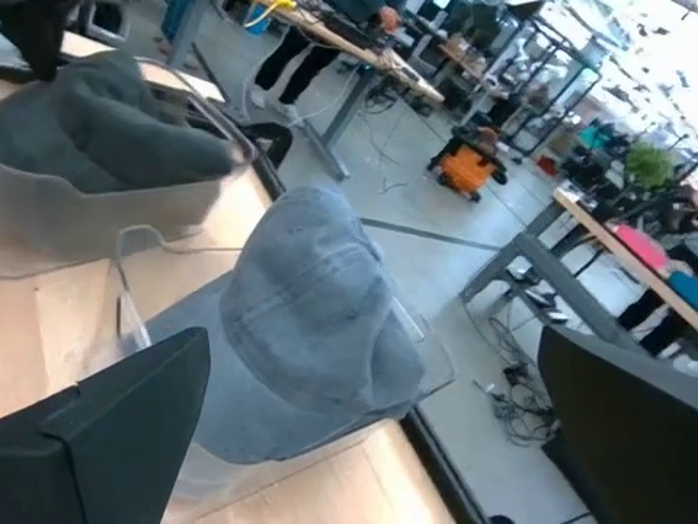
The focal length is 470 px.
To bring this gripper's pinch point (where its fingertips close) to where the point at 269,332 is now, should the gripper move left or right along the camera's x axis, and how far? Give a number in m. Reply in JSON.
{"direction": "left", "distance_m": 0.057}

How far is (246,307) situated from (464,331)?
7.540 feet

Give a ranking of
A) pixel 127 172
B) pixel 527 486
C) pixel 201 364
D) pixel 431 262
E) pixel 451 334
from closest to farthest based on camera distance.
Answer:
pixel 201 364
pixel 127 172
pixel 527 486
pixel 451 334
pixel 431 262

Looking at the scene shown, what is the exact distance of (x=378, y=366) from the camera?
0.320 meters

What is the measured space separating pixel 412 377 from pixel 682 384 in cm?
25.9

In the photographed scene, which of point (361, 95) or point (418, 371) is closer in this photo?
point (418, 371)

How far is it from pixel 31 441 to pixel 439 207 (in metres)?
3.639

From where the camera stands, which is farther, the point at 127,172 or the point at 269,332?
the point at 127,172

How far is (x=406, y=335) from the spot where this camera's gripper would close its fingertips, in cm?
23.4

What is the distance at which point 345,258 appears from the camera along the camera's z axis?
1.037 feet

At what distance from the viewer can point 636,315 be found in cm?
248.6

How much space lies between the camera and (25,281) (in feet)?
1.110

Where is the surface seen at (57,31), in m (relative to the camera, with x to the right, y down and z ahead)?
(-0.224, -0.177, 0.347)

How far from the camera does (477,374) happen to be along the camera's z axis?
2.264m

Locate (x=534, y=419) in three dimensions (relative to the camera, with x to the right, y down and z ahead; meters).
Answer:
(0.880, 0.752, 2.269)

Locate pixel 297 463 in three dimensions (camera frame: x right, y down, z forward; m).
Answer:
(-0.041, 0.159, 0.368)

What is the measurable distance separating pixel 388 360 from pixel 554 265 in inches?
92.75

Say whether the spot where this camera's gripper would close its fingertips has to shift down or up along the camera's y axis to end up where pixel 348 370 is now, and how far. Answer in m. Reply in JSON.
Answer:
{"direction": "down", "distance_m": 0.051}

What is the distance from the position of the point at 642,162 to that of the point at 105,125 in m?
2.480

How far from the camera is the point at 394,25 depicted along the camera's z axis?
8.513 feet

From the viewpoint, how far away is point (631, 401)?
0.261 feet

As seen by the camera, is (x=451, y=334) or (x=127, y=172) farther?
(x=451, y=334)

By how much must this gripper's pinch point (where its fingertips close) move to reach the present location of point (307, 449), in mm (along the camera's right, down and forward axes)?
(-32, 99, 185)

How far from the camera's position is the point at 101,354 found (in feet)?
1.102

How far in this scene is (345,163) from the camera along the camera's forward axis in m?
3.124

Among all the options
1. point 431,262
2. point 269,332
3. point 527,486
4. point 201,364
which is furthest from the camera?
point 431,262

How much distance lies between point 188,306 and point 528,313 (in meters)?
2.945
